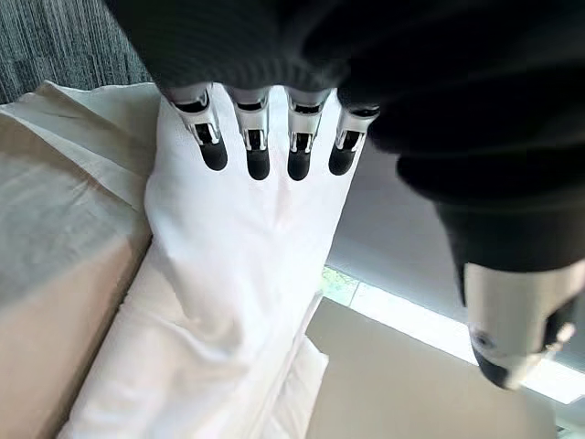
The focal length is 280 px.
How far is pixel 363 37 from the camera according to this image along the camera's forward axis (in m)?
0.05

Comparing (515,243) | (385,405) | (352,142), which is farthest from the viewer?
(385,405)

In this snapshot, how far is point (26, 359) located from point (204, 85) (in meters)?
0.20

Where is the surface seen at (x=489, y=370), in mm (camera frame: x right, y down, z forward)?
(74, 52, 112)

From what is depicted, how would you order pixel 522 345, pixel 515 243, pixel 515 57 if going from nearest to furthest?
pixel 515 57, pixel 515 243, pixel 522 345

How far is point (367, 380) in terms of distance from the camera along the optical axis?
4.659ft

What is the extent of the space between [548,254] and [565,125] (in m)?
0.03

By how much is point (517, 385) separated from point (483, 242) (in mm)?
78

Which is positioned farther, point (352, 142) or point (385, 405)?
point (385, 405)

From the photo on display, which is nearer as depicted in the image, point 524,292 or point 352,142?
point 524,292

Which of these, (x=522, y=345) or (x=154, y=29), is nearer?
(x=154, y=29)

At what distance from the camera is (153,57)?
0.07 meters

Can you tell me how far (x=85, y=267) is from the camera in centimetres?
20.0

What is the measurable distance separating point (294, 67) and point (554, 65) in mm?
47

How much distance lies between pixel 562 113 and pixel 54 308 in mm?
256

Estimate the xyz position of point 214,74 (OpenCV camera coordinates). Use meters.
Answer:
(-0.021, -0.041, 0.073)

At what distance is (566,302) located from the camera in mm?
80

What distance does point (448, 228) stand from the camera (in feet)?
0.26

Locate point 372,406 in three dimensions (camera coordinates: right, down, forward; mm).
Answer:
(339, 787, 1325)

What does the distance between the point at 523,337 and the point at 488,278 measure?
2.9 cm

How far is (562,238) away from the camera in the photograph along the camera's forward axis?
0.07 m

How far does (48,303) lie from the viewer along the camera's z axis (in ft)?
0.60

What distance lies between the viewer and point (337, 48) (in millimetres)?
56
